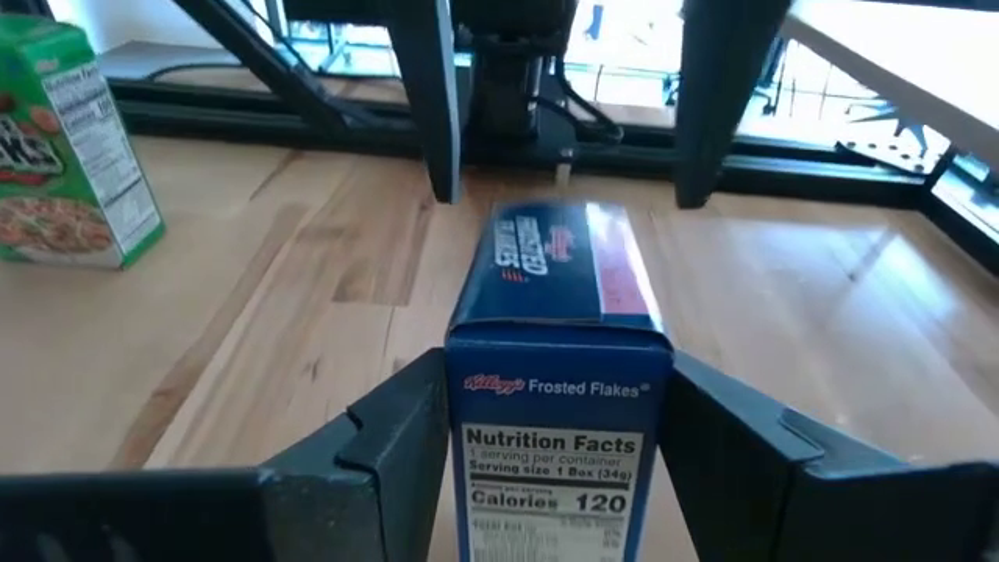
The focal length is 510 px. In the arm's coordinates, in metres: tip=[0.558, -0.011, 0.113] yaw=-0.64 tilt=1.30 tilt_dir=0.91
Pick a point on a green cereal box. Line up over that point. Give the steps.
Green cereal box: at (81, 219)
Going straight down, the gripper lands at: (558, 366)
Error right in the image: about -0.234 m
Error up in the image: about 0.156 m
Image right, in the arm's axes = (cos(yaw), sin(yaw)) = (cos(-0.64), sin(-0.64)) = (0.802, -0.597)
Image up, in the arm's axes = (-sin(yaw), cos(yaw)) = (0.597, 0.802)
Move = error right * image right + error up * image up = -0.234 * (0.802, -0.597) + 0.156 * (0.597, 0.802) = (-0.095, 0.265) m
Target = tip + move = (0.558, -0.011) + (-0.095, 0.265) = (0.463, 0.254) m
Distance to move = sqrt((-0.095)^2 + 0.265^2) = 0.282 m
Lined up already (within 0.02 m)? 0.282 >= 0.02, so no
